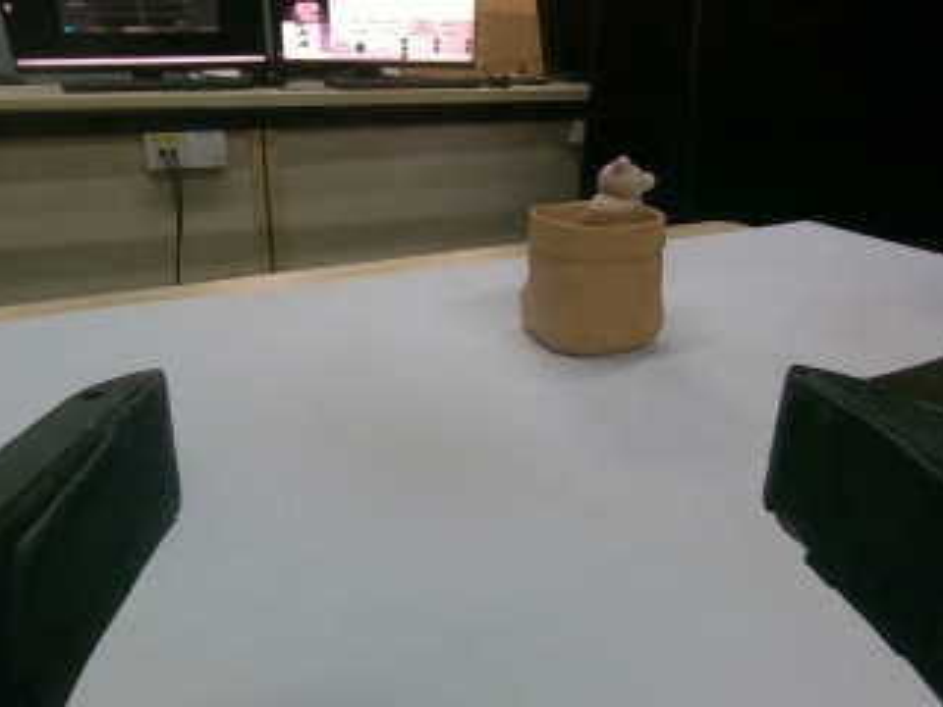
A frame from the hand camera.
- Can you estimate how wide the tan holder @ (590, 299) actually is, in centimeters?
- 7.5 cm
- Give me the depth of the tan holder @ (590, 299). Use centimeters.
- 36.0 cm
